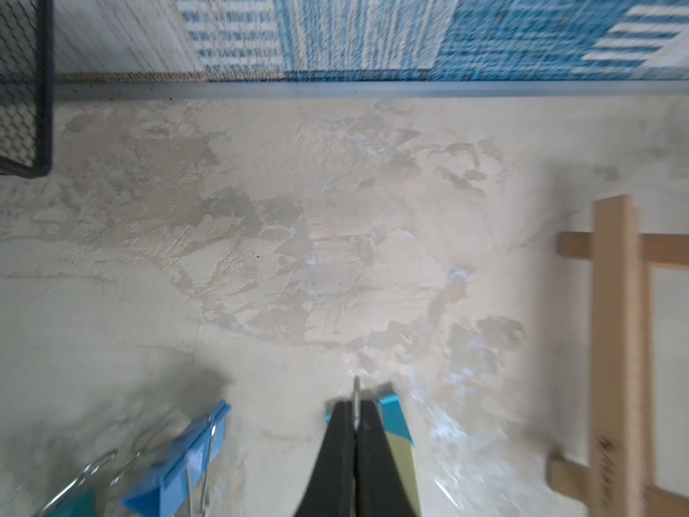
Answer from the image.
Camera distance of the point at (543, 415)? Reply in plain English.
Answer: Maybe 20.0 centimetres.
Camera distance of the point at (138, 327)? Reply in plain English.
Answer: Maybe 19.4 centimetres.
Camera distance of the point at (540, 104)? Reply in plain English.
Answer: Maybe 23.9 centimetres.
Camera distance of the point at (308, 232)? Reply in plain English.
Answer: Maybe 20.9 centimetres.
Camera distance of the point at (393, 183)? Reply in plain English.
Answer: Maybe 21.8 centimetres.
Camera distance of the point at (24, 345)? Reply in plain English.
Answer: Maybe 19.0 centimetres.
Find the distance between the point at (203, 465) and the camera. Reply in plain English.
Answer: Approximately 16.5 centimetres.
